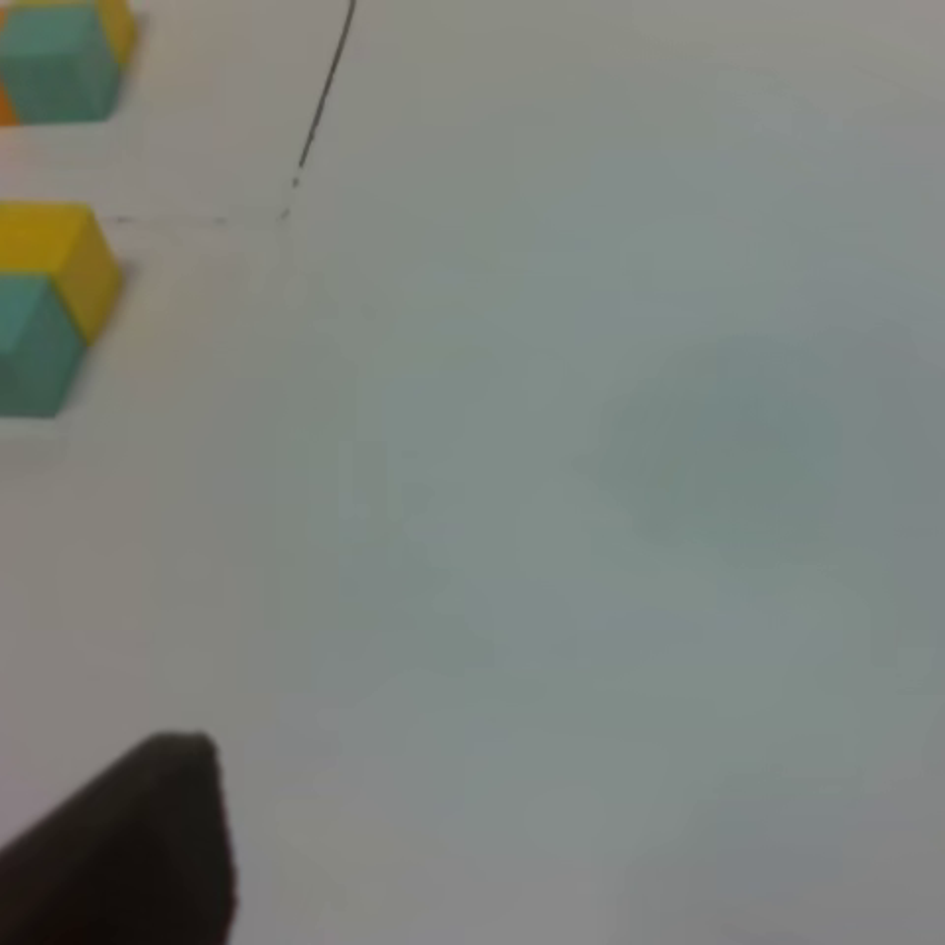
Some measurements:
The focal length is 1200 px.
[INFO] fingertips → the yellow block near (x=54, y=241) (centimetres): 40.1
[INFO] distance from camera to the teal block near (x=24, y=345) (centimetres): 42.1
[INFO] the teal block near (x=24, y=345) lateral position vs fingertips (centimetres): left 19.1
